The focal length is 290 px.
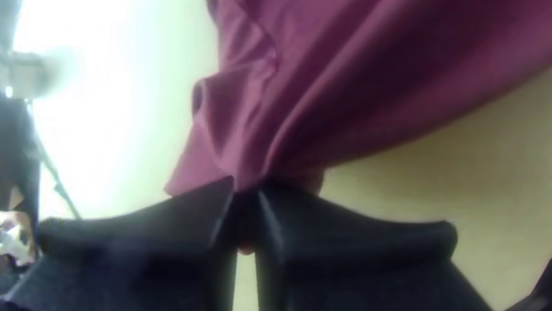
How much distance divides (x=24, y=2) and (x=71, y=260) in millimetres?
761

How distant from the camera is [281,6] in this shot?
6.15 inches

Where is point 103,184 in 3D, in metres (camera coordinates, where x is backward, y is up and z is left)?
(-0.281, -0.039, 0.187)

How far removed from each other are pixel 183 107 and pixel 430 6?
0.18 metres

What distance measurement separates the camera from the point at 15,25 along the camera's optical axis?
44.2 centimetres

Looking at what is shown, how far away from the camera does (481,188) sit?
13.4 centimetres

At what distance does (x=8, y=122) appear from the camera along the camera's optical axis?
0.39 metres

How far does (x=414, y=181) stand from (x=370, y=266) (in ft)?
0.41

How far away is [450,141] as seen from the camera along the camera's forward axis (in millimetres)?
139

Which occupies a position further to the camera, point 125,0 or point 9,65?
point 9,65

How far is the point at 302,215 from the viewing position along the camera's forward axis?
2.57 inches

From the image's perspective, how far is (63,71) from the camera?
309mm

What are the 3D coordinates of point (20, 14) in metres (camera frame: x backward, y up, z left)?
(-0.429, 0.305, 0.603)

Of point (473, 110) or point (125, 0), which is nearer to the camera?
point (473, 110)

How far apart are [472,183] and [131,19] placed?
30.4cm

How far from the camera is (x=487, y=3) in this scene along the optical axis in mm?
111

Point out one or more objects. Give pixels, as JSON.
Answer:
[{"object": "t-shirt", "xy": [349, 61]}]

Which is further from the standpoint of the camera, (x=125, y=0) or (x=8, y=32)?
(x=8, y=32)
